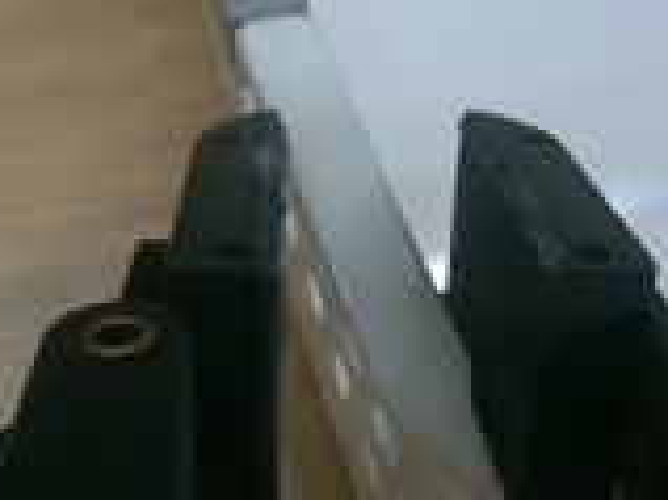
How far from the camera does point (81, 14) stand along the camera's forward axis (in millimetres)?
210

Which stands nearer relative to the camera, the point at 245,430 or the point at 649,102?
the point at 245,430

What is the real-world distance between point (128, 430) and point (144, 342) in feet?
0.035

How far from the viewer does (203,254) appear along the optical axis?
3.04 inches

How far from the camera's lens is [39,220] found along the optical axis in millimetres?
184

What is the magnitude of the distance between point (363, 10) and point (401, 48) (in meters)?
0.015

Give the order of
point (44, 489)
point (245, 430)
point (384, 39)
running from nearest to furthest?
point (44, 489), point (245, 430), point (384, 39)

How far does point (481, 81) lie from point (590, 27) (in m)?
0.037

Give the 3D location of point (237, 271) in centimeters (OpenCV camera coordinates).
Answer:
(-0.8, 0.2, 7.6)

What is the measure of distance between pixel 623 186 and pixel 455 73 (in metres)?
0.047

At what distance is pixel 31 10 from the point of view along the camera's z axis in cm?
20.8

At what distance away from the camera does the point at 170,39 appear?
0.689ft

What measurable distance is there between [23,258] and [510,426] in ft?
0.404

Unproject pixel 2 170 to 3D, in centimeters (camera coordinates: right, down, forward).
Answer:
(-7.0, -1.7, 18.8)

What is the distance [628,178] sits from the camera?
0.214m

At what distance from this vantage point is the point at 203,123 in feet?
0.662

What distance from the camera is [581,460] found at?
0.084 m

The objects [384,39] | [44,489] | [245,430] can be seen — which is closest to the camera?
[44,489]

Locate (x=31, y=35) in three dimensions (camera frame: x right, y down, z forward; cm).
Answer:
(-7.0, -5.0, 20.5)

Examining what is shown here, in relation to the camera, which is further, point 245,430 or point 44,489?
point 245,430

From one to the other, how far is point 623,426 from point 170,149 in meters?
0.136

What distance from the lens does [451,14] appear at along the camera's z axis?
228mm
